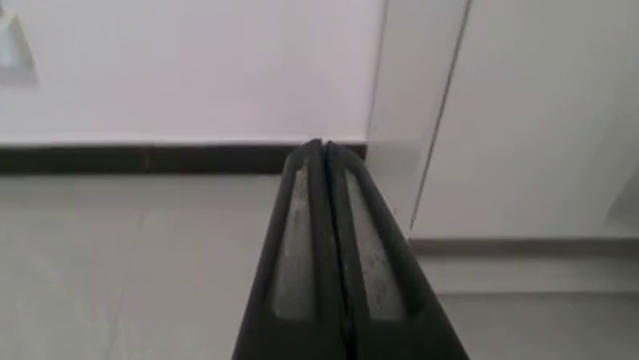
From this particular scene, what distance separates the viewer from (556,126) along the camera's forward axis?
50.1 centimetres

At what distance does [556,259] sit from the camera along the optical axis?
71.4cm

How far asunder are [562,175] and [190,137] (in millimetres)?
483

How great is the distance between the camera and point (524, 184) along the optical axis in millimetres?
549

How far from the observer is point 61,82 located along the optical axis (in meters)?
0.680

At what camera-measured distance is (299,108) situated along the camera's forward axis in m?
0.742

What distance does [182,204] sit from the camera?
0.755 m

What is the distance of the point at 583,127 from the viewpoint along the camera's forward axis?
0.506 m

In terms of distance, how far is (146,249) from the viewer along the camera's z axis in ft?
2.286

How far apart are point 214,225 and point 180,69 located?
0.219 m

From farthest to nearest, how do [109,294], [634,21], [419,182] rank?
1. [109,294]
2. [419,182]
3. [634,21]

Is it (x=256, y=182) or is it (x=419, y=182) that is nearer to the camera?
(x=419, y=182)

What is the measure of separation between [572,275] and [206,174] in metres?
0.528

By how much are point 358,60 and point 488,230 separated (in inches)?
10.82

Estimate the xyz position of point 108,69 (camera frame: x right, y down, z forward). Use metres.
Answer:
(-0.280, -0.146, 0.675)

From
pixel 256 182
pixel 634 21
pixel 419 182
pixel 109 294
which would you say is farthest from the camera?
pixel 256 182

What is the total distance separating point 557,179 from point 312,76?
0.330 metres

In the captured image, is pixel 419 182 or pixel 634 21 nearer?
pixel 634 21

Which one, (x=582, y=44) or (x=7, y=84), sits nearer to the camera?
(x=582, y=44)

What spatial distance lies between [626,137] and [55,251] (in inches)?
26.89

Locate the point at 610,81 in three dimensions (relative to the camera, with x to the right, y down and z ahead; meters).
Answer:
(0.252, -0.086, 0.473)

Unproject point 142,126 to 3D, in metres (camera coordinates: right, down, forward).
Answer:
(-0.255, -0.077, 0.734)

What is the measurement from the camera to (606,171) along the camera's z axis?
1.803ft
